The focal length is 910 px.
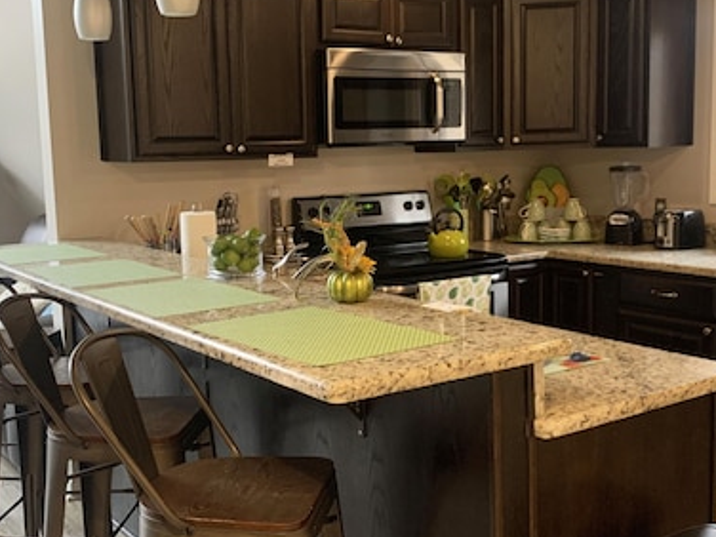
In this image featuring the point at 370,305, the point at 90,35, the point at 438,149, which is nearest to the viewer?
the point at 370,305

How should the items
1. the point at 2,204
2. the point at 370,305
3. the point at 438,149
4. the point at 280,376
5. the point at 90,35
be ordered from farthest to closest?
the point at 2,204 > the point at 438,149 > the point at 90,35 > the point at 370,305 > the point at 280,376

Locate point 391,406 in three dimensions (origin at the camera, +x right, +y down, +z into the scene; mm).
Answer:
(70, 289, 1914)

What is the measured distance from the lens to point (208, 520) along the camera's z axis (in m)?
1.65

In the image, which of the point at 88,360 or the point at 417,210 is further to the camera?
the point at 417,210

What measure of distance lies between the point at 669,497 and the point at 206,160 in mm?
2682

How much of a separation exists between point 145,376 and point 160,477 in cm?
124

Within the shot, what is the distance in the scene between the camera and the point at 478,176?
504 cm

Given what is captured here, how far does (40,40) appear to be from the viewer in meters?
3.71

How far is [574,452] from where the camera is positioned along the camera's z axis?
1.82 m

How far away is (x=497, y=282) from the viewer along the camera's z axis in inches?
168

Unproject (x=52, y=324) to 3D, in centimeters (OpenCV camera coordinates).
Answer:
(-133, 24, 394)

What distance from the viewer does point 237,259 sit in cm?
272

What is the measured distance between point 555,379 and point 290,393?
65cm

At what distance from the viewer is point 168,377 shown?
2882 mm

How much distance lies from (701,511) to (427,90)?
267 cm

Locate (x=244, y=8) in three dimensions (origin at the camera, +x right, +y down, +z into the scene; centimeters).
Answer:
(-48, -109, 381)

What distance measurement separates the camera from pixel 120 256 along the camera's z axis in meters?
3.20

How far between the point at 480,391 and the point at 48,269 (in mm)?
1765

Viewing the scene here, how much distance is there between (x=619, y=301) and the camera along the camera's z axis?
4087mm

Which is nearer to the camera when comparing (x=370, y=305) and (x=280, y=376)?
(x=280, y=376)

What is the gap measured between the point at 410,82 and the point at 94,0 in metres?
1.76
